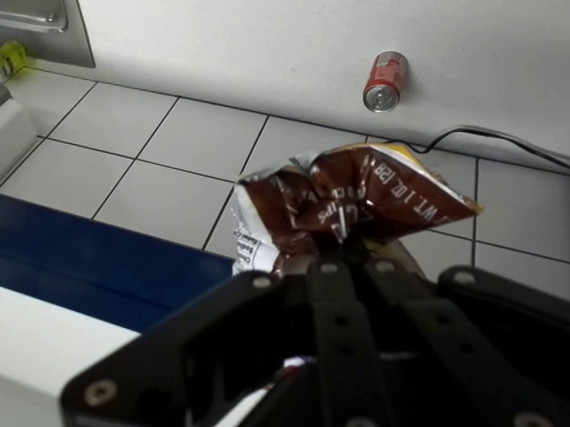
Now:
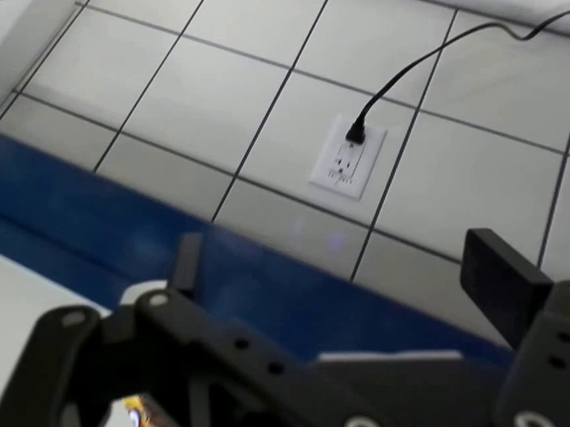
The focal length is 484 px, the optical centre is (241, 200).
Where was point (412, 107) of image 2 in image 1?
hidden
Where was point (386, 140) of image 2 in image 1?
hidden
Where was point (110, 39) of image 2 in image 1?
[70, 164]
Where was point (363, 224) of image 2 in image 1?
hidden
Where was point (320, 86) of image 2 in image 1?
hidden
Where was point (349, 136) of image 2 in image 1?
hidden
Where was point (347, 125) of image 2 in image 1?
hidden
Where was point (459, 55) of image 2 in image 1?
hidden
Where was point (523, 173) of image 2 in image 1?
[443, 256]
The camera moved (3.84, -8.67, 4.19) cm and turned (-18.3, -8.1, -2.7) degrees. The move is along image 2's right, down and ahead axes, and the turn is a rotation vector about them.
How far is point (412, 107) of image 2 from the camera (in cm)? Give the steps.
Same point in image 1: hidden, so can't triangulate
Estimated depth ≈ 67.4 cm
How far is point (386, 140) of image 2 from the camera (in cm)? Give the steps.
Same point in image 1: hidden, so can't triangulate
Estimated depth ≈ 65.5 cm
